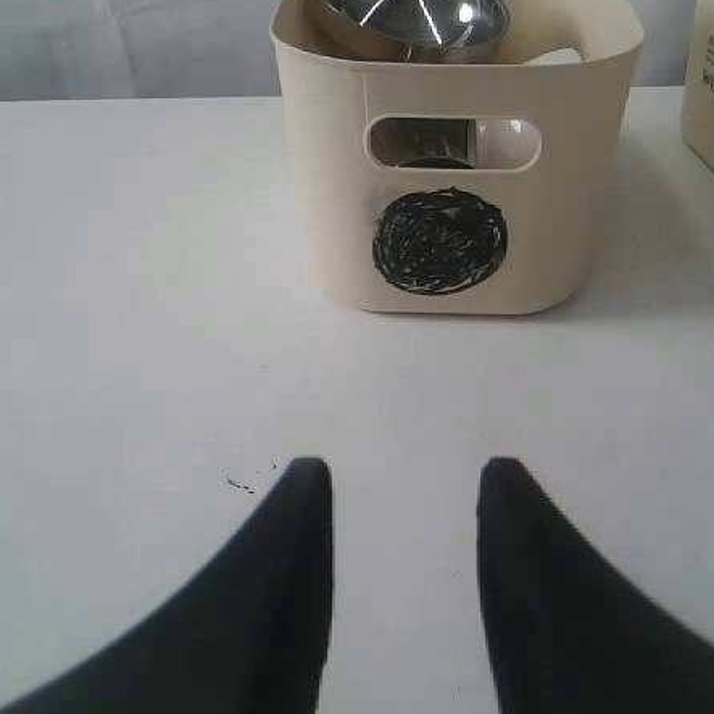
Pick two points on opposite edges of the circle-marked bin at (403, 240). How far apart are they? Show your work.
Real size: about 15.5 cm
Edges: (289, 132), (618, 132)
Size in pixels = 618 - 289 = 329 px
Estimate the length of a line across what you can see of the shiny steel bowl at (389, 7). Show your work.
Real size: about 12.0 cm
Edges: (308, 2), (506, 11)
Size in pixels = sqrt((506 - 308)^2 + (11 - 2)^2) = 198 px
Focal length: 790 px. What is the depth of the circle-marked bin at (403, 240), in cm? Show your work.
Depth = focal length * real size / size in pixels = 790 * 15.5 / 329 = 37.2 cm
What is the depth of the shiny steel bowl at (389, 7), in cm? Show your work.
Depth = focal length * real size / size in pixels = 790 * 12.0 / 198 = 47.9 cm
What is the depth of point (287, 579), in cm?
8.3
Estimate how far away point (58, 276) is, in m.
0.465
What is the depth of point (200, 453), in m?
0.347
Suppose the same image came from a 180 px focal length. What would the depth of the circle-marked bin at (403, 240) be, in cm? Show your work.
Depth = focal length * real size / size in pixels = 180 * 15.5 / 329 = 8.5 cm
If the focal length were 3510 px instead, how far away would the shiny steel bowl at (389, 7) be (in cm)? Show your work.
Depth = focal length * real size / size in pixels = 3510 * 12.0 / 198 = 212.7 cm
